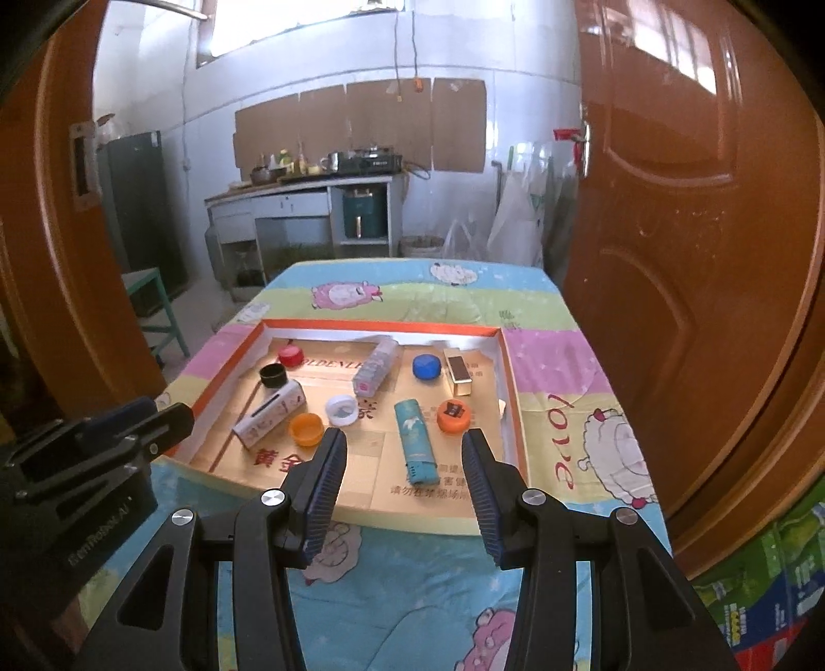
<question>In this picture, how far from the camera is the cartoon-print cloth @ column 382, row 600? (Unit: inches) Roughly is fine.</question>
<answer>6 in from the camera.</answer>
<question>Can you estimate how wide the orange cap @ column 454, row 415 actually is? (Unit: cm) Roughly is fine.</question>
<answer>Best guess: 3 cm.</answer>
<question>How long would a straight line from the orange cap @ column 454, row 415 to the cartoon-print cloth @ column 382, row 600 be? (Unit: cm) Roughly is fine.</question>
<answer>Straight line: 16 cm.</answer>
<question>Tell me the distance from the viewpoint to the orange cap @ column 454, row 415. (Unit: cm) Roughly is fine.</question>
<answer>Approximately 27 cm.</answer>
